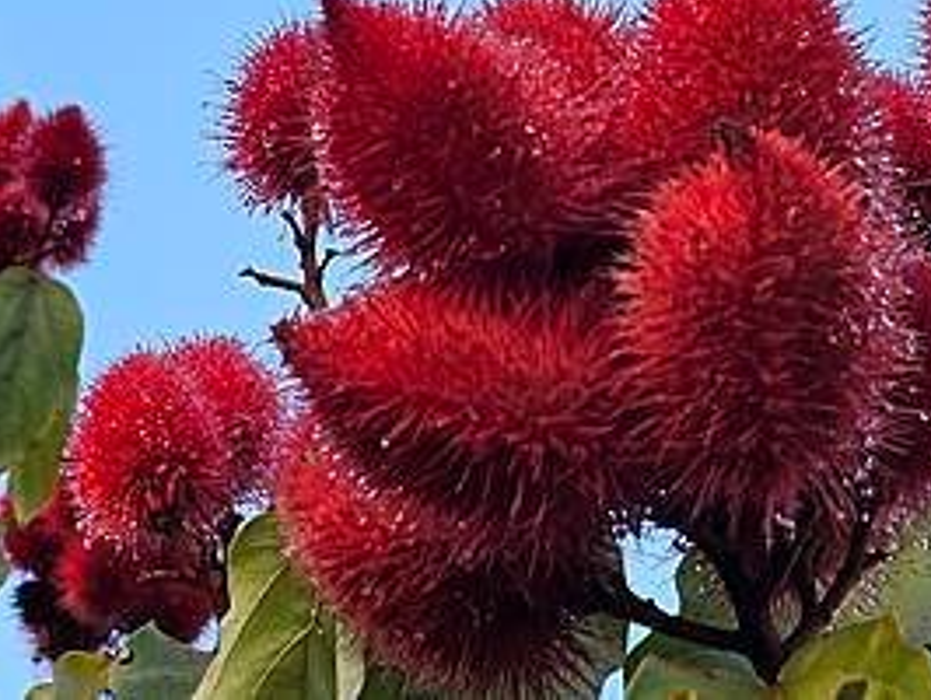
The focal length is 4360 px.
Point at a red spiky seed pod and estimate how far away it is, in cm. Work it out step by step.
Position in the image: (754, 330)
Edge pixels: (740, 530), (771, 134)
Apparent span = sqrt((771 - 740)**2 + (530 - 134)**2) = 397 px
Real span ~ 5.7 cm
Depth = focal length * real span / apparent span = 4360 * 5.7 / 397 = 62.6 cm
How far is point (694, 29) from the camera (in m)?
0.646
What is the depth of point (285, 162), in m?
0.709
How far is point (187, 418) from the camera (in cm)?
76.4
